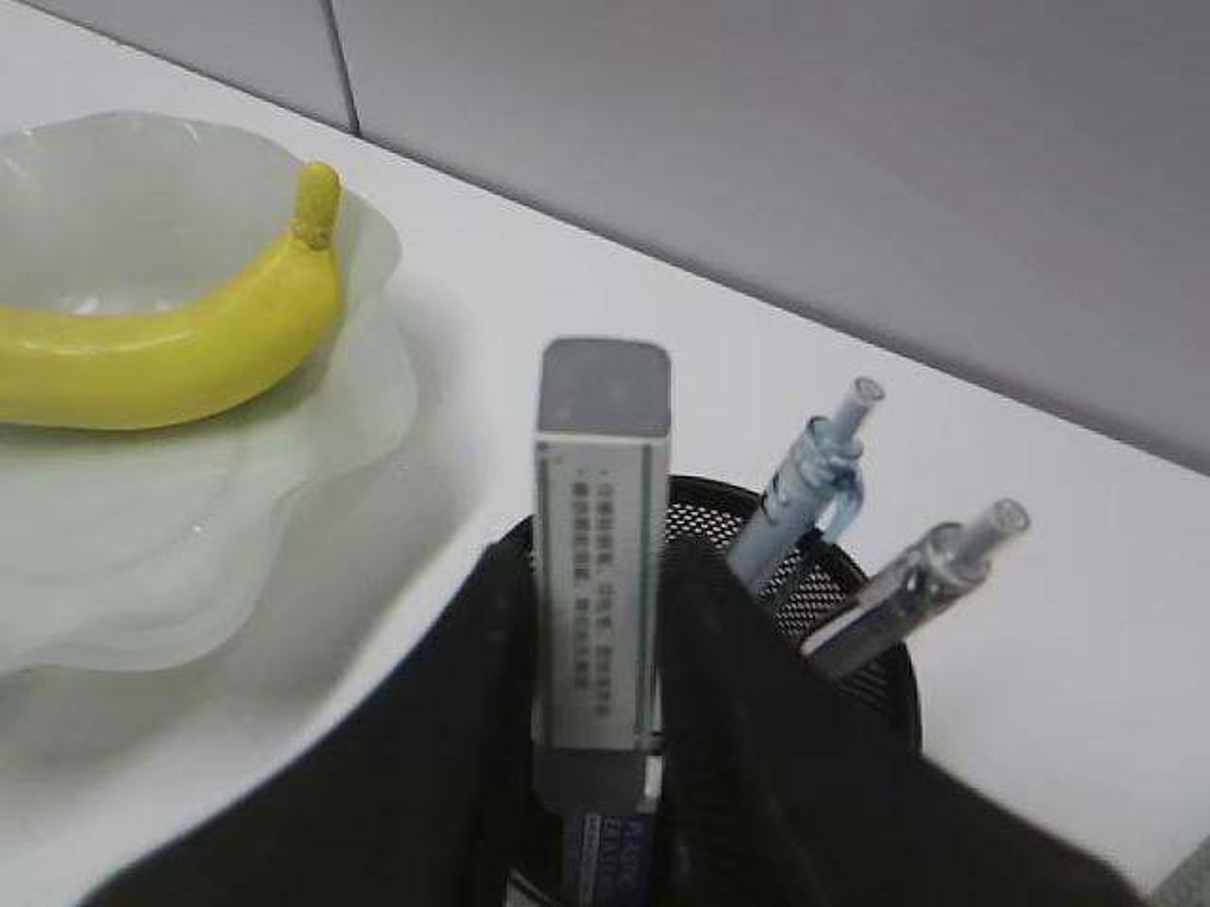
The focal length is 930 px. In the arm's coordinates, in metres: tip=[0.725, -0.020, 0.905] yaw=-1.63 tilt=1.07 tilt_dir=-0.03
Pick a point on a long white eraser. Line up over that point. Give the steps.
Long white eraser: pixel (600, 456)
Where the gripper would land: (600, 613)
Error right in the picture: about 0.001 m
Error up in the picture: about 0.008 m
Picture right, in the arm's axes = (cos(yaw), sin(yaw)) = (cos(-1.63), sin(-1.63)) = (-0.059, -0.998)
Picture up, in the arm's axes = (-sin(yaw), cos(yaw)) = (0.998, -0.059)
Move = error right * picture right + error up * picture up = 0.001 * (-0.059, -0.998) + 0.008 * (0.998, -0.059) = (0.008, -0.001) m
Target = tip + move = (0.725, -0.020) + (0.008, -0.001) = (0.733, -0.021) m
Length of the move = sqrt(0.008^2 + (-0.001)^2) = 0.008 m
Already lined up (within 0.02 m)? 0.008 < 0.02, so yes
